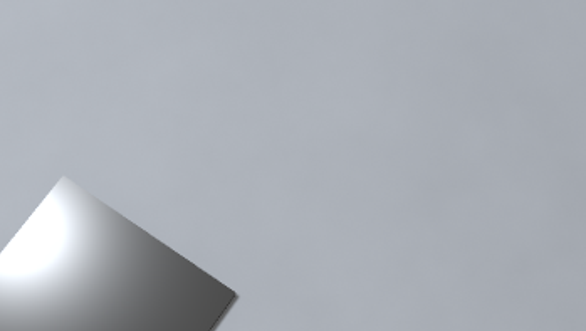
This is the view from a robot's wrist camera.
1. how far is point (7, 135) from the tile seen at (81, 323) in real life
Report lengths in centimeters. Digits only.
8.1
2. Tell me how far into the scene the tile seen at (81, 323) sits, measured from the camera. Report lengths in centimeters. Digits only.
33.9
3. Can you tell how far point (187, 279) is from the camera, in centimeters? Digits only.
34.5
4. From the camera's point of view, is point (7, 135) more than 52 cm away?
no
